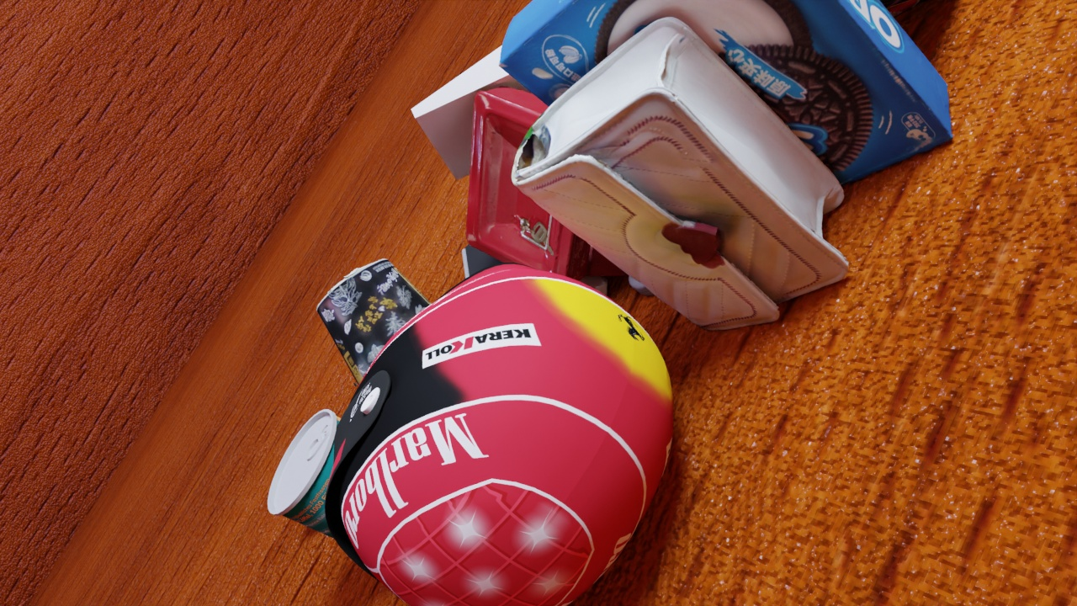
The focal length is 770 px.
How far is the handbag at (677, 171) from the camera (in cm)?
51.4
